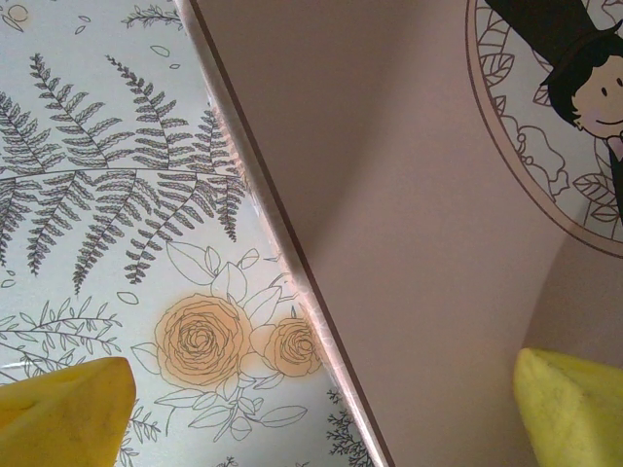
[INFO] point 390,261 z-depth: 9.5 centimeters.
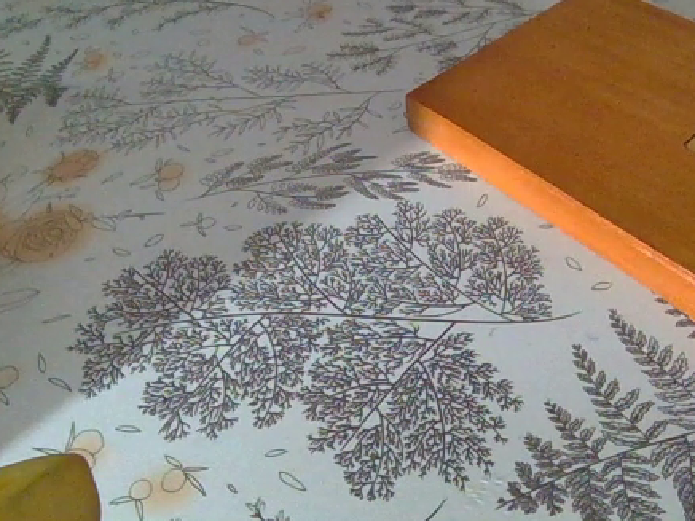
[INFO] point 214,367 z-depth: 19.9 centimeters.
